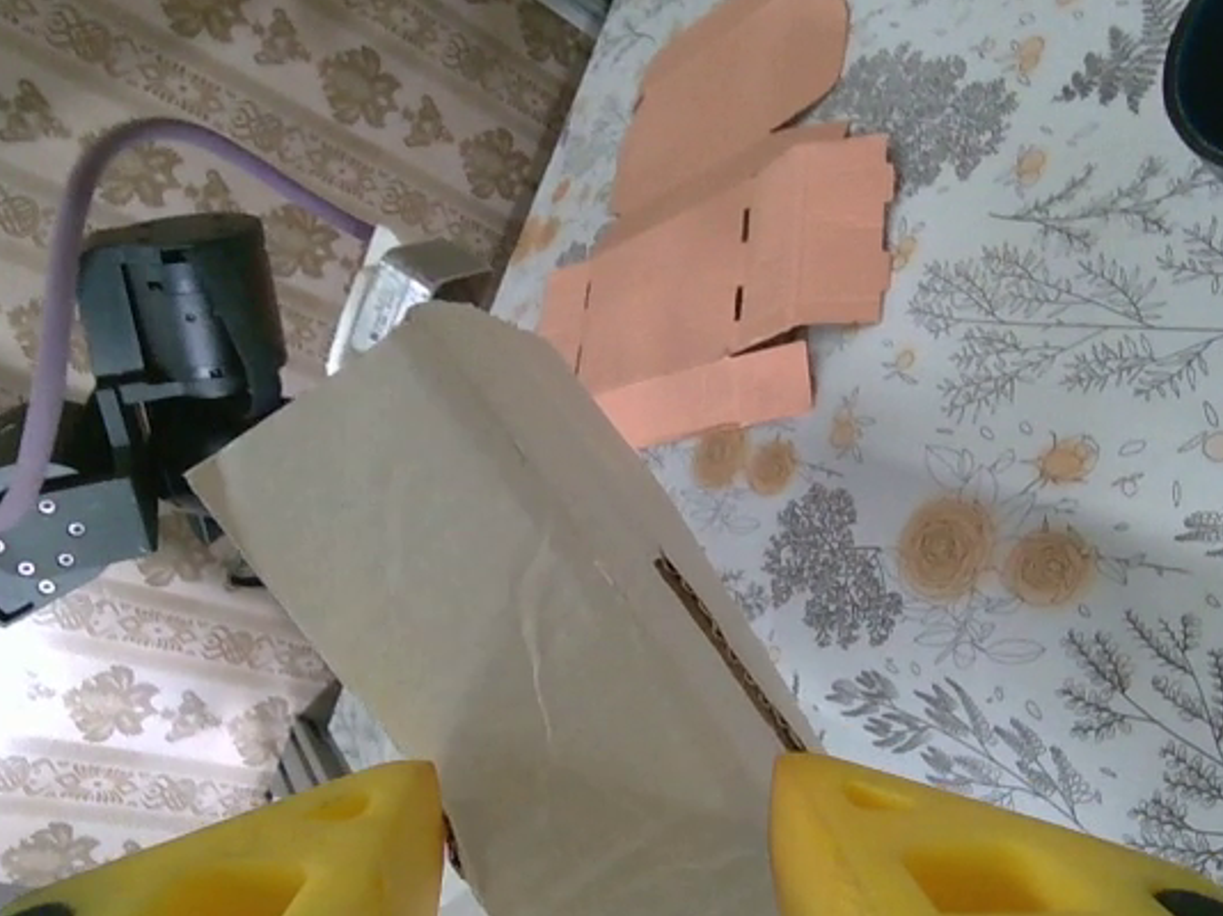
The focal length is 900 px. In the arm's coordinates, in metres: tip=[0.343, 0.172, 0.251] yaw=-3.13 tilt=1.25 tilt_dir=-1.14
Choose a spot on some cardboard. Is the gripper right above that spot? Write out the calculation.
Cardboard: at (463, 537)
Spot straight below the gripper: (628, 802)
Error right in the image ~ -0.001 m
Error up in the image ~ 0.025 m
Image right, in the arm's axes = (cos(yaw), sin(yaw)) = (cos(-3.13), sin(-3.13)) = (-1.000, -0.012)
Image up, in the arm's axes = (-sin(yaw), cos(yaw)) = (0.012, -1.000)
Move = error right * image right + error up * image up = -0.001 * (-1.000, -0.012) + 0.025 * (0.012, -1.000) = (0.001, -0.025) m
Target = tip + move = (0.343, 0.172) + (0.001, -0.025) = (0.344, 0.147) m
Length of the move = sqrt(0.001**2 + (-0.025)**2) = 0.025 m
Lined up (within 0.02 m)? 0.025 >= 0.02, so no
